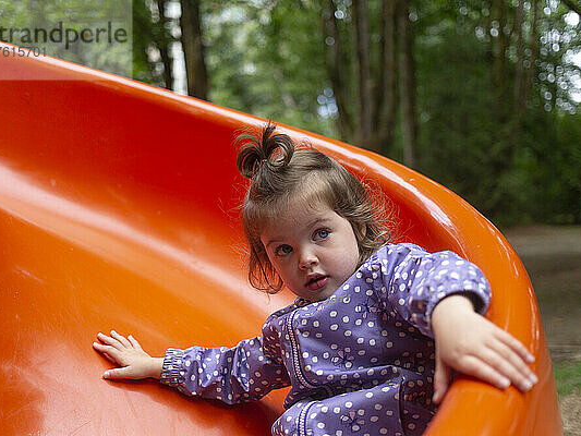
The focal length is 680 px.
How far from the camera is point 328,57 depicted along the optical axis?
6033 mm

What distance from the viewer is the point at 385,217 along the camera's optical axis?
1237mm

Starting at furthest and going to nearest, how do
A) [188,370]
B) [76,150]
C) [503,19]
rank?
[503,19] → [76,150] → [188,370]

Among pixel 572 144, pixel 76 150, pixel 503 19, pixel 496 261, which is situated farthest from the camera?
pixel 503 19

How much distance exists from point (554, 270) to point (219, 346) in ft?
6.52

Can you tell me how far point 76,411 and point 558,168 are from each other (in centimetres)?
340

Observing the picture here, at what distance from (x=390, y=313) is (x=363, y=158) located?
1.96ft

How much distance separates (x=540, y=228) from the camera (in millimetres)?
4227

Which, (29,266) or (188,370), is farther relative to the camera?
(29,266)

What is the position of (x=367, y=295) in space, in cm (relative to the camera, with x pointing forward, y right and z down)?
(93, 11, 11)

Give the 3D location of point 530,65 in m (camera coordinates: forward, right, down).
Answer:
(3.75, 1.34, -0.85)

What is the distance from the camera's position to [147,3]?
13.0 ft

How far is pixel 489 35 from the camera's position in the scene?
4.81 meters

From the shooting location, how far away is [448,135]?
19.3 feet

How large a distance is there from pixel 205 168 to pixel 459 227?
0.78m

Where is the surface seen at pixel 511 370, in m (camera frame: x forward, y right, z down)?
(0.65, 0.21, 0.15)

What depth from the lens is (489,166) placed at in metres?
5.32

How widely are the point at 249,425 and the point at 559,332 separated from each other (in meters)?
1.25

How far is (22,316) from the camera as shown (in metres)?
1.22

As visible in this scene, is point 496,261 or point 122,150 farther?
point 122,150

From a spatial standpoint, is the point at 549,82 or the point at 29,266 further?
the point at 549,82

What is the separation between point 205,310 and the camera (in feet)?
4.72

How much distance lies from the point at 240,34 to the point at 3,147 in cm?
829
